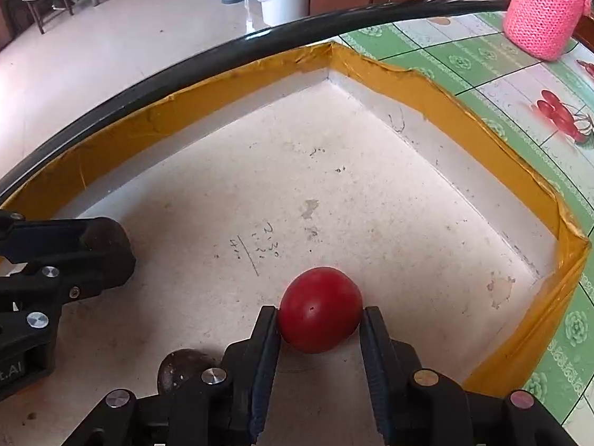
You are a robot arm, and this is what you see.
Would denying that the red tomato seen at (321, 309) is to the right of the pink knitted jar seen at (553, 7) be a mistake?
No.
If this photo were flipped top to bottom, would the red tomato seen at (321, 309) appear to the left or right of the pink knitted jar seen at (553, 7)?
Left.
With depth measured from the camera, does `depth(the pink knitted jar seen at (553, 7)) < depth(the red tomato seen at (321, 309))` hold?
No.
